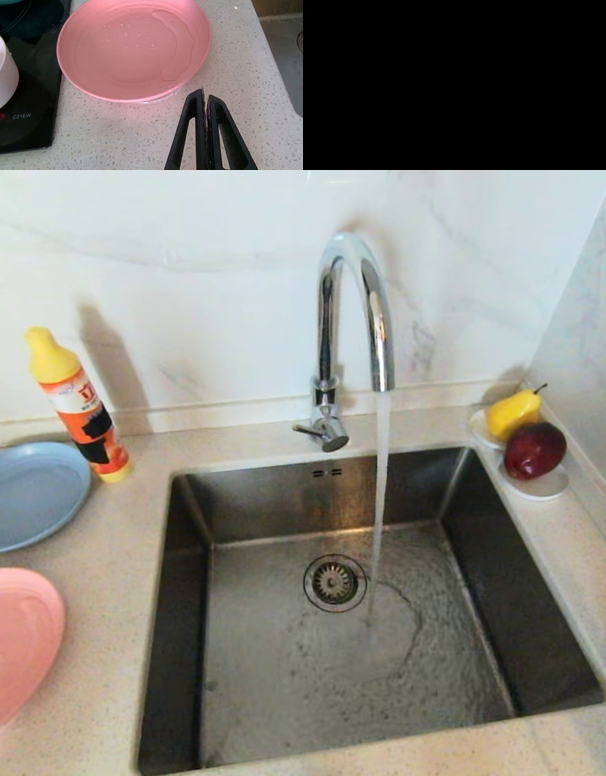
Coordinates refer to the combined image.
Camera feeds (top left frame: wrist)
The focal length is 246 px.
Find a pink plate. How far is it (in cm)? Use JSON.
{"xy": [134, 42], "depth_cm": 34.7}
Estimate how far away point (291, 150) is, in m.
0.28
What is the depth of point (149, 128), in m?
0.30
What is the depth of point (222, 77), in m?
0.33
